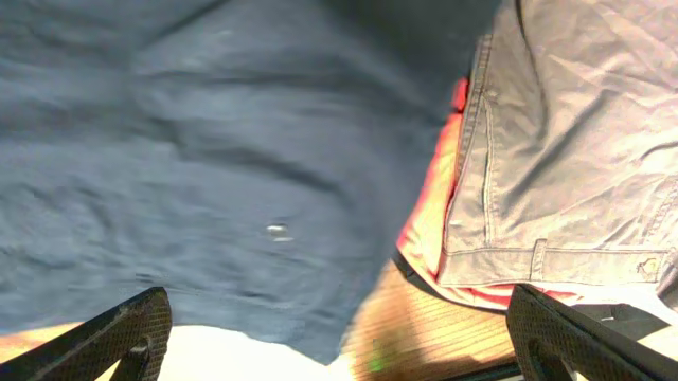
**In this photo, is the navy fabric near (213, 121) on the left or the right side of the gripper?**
left

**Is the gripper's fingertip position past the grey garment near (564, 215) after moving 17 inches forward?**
yep

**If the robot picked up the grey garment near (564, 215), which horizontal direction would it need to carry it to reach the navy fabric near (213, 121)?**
left

